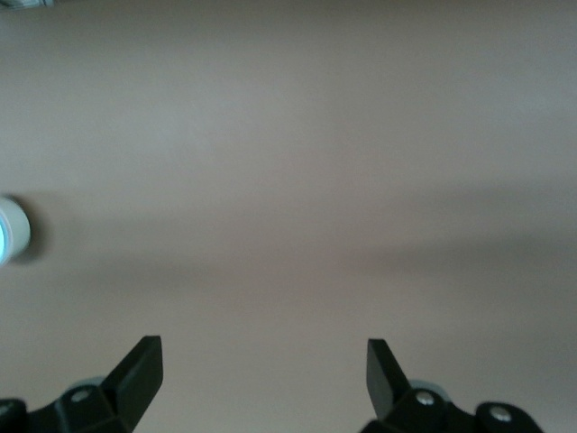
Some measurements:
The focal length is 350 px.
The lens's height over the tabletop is 19 in.
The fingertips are 13 in off the tabletop.
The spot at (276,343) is 0 in above the tabletop.
